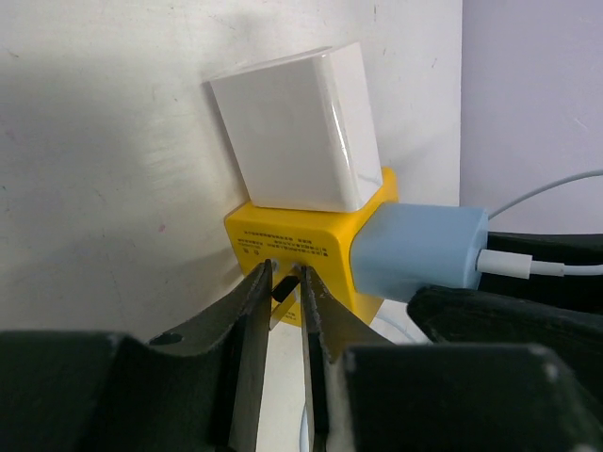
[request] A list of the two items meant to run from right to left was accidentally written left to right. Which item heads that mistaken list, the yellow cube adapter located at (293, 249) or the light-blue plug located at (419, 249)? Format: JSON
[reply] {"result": "the yellow cube adapter"}
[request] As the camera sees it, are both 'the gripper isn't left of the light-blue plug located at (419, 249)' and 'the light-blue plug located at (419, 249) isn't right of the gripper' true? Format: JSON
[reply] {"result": "no"}
